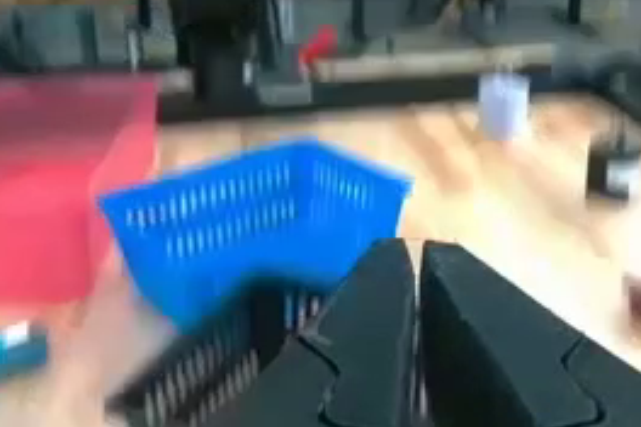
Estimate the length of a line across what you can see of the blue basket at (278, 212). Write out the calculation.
Actual size ≈ 16.4 cm
Edges: (126, 264), (409, 186)
Size in pixels = √((409 - 126)² + (264 - 186)²) = 294 px
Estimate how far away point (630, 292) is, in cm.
43.0
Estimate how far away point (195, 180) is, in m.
0.488
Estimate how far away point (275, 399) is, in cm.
6.4
